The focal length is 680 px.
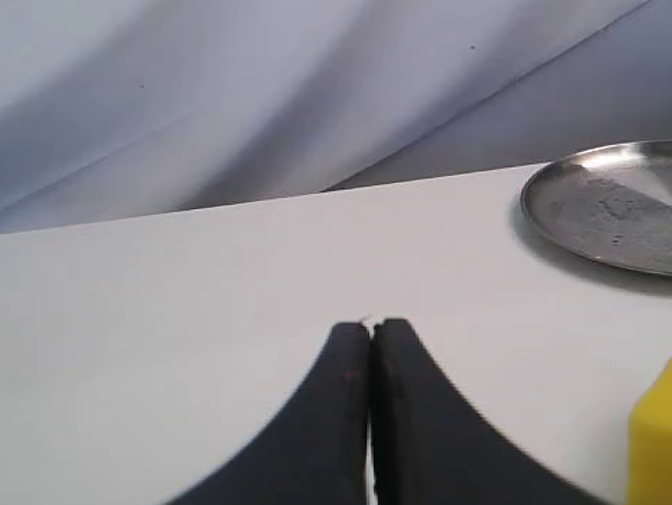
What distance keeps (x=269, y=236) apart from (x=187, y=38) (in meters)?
0.23

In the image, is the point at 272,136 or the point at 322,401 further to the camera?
the point at 272,136

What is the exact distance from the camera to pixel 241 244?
530 mm

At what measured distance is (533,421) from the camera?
309 millimetres

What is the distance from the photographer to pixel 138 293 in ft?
1.60

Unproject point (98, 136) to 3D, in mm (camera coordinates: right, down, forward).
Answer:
(-233, -115, 682)

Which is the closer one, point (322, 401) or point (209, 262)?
point (322, 401)

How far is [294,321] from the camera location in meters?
0.42

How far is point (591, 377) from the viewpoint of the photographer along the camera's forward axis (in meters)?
0.33

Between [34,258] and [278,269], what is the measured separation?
216 mm

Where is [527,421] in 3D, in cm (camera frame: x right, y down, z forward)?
(8.6, 7.6, 31.0)

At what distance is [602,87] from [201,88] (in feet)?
1.37

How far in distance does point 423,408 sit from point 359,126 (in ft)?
2.15

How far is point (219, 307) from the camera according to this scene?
1.486 ft

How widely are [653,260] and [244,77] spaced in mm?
422

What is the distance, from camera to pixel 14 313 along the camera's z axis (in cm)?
49.1

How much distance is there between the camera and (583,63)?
70.0 centimetres

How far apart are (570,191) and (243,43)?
33.9 cm

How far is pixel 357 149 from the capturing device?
0.74m

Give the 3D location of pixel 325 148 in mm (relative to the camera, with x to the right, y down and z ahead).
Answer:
(-11, -112, 734)

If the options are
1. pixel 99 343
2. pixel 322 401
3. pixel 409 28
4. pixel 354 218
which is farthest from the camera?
pixel 409 28

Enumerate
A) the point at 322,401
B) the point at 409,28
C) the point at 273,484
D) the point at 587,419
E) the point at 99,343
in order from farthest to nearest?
the point at 409,28 → the point at 99,343 → the point at 587,419 → the point at 322,401 → the point at 273,484

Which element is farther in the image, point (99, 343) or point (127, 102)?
point (127, 102)
